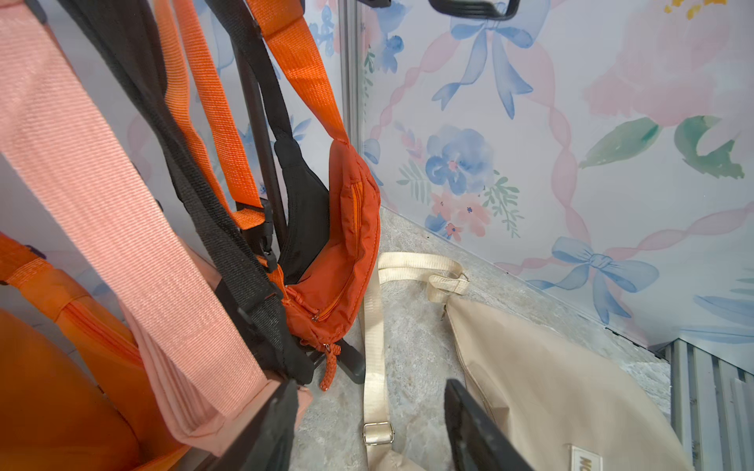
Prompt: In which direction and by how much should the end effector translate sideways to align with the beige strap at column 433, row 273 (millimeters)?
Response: Maybe 115 millimeters to the right.

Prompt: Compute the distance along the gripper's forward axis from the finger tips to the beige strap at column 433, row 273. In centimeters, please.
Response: 35.1 centimeters.

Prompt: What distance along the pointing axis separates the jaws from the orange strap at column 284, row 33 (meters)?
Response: 0.204 meters forward.

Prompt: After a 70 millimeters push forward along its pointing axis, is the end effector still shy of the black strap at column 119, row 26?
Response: Yes

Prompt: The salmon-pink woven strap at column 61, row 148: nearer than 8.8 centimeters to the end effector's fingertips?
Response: No

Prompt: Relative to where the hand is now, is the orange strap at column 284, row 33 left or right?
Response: Confirmed: left.

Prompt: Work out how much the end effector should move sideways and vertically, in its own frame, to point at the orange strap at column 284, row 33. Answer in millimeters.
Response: It's 72 millimeters to the left and 132 millimeters up.

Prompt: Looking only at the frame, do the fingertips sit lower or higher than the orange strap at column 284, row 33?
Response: The fingertips are lower in the frame.

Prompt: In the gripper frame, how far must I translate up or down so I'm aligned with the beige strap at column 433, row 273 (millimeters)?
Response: The gripper's vertical error to the beige strap at column 433, row 273, expressed in its own frame, is 188 millimeters down.

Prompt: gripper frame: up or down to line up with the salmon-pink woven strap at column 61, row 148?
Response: Move the gripper up.

